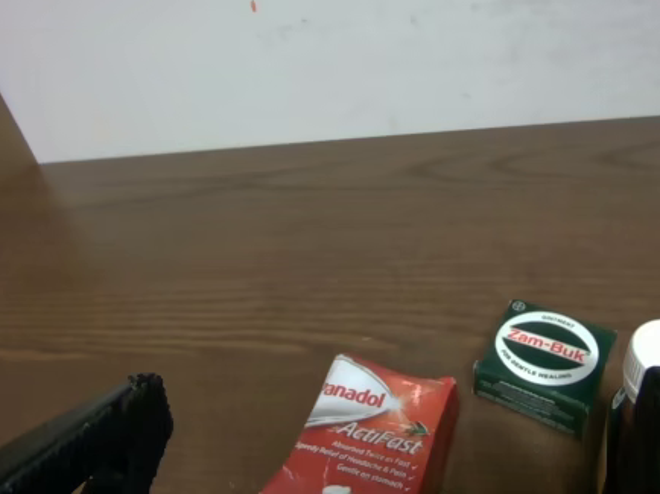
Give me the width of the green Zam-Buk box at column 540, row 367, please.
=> Somewhere near 5.9 cm.
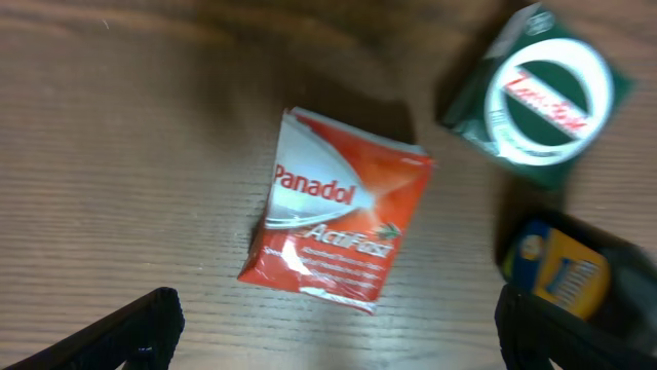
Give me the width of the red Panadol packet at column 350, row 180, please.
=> Somewhere near 6.4 cm.
